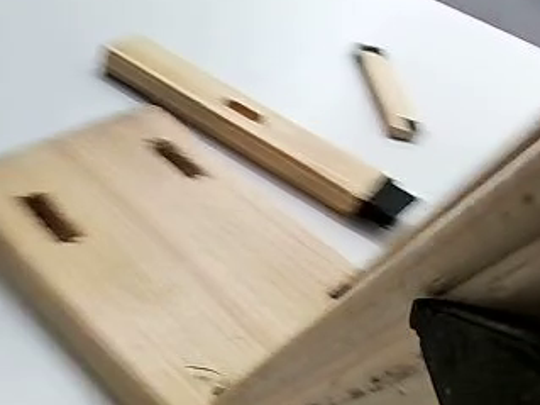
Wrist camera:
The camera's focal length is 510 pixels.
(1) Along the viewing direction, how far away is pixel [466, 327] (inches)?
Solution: 3.1
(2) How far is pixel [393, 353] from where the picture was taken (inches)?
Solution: 4.2
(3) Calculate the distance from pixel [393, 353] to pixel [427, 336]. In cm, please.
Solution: 1.9
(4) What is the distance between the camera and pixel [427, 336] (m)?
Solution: 0.089
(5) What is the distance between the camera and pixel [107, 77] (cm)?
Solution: 37.5
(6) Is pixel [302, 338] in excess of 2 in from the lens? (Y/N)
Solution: Y
